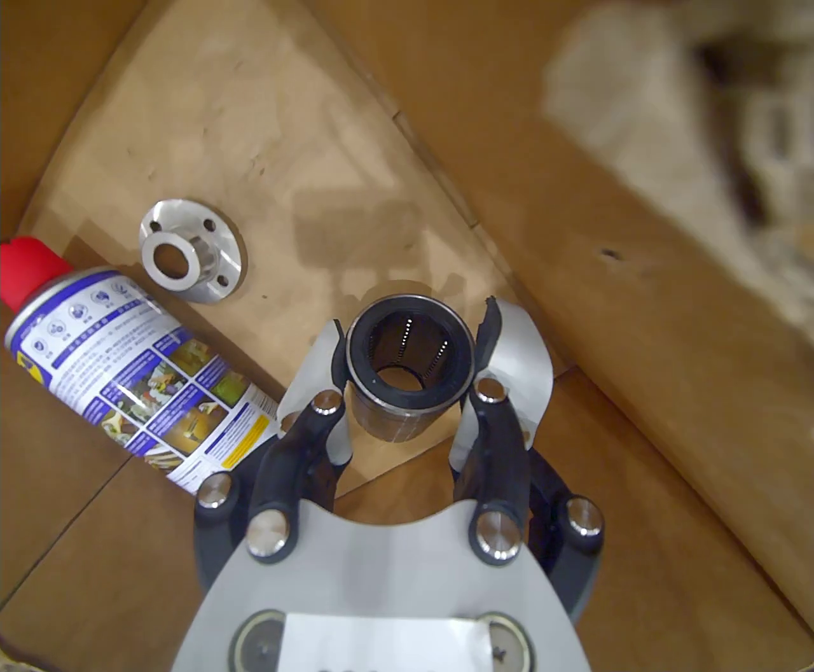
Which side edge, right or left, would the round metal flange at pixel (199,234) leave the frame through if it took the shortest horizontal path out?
left
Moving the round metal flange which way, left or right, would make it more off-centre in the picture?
left
